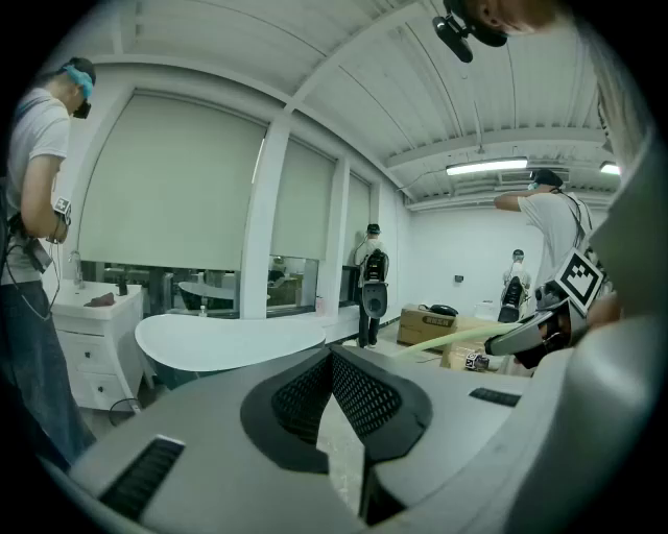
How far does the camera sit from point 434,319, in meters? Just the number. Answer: 1.85
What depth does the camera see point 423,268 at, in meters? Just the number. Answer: 3.26
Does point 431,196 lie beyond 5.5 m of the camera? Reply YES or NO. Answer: NO
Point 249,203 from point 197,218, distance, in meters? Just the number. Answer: 0.47
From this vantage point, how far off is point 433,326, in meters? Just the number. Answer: 1.85
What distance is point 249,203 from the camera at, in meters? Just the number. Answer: 1.29
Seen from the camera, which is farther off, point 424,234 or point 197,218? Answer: point 424,234
